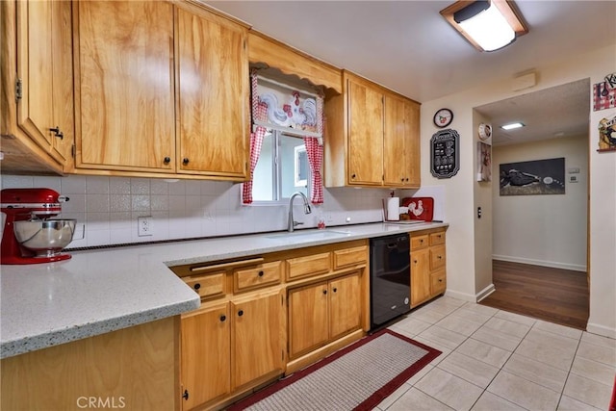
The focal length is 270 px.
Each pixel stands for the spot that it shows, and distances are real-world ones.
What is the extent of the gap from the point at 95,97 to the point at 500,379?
9.33ft

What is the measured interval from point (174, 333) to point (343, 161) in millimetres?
2081

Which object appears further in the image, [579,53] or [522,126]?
[522,126]

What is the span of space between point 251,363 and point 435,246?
2.32m

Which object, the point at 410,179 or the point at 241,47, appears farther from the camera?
the point at 410,179

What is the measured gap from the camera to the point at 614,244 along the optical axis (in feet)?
7.02

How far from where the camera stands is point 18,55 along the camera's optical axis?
71cm

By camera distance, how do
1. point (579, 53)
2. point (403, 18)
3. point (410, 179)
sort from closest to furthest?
point (403, 18)
point (579, 53)
point (410, 179)

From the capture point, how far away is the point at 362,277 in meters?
2.22

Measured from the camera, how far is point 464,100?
2.99m

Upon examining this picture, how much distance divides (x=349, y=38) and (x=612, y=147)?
2.23 meters

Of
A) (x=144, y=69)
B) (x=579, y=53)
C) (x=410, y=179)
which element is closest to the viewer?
(x=144, y=69)

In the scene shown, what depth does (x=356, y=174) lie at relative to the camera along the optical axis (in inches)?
104

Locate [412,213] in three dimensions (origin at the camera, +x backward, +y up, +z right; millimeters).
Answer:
(-3406, -98, 1327)

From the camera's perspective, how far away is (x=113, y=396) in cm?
67

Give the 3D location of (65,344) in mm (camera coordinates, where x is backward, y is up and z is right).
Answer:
(-617, -319, -557)

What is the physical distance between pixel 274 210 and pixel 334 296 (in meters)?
0.89

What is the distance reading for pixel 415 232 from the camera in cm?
272

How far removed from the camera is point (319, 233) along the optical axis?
2.35 meters

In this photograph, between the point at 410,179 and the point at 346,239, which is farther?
the point at 410,179

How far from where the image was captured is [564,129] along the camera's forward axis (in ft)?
12.2

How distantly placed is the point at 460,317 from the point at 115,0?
3486mm

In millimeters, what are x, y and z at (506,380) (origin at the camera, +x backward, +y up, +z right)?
(-1692, -1106, 1254)
